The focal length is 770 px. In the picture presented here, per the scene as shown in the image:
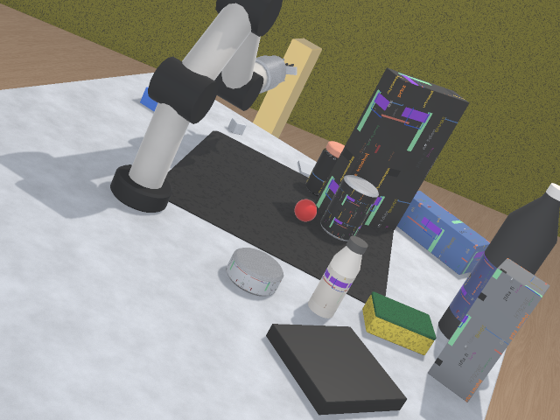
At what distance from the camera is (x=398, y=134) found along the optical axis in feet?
4.926

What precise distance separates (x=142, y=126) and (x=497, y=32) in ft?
11.911

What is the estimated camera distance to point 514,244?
1.245m

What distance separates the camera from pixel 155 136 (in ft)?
3.911

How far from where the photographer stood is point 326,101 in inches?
188.51

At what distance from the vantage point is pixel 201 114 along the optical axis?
1.195 m

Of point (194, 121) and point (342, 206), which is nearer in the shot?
point (194, 121)

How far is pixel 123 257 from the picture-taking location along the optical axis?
3.581 feet

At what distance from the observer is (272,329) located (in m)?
1.069

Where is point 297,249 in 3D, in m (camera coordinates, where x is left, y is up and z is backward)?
(-0.032, -0.070, -1.360)

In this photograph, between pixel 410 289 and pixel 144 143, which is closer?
pixel 144 143

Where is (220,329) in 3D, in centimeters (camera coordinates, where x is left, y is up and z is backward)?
(8.1, -16.1, -104.4)

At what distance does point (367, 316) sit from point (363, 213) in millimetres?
275

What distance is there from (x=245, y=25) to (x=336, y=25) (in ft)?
11.459

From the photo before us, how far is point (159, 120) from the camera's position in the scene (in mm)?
1184

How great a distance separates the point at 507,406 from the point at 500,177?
244.5 centimetres

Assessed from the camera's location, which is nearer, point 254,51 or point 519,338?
point 254,51
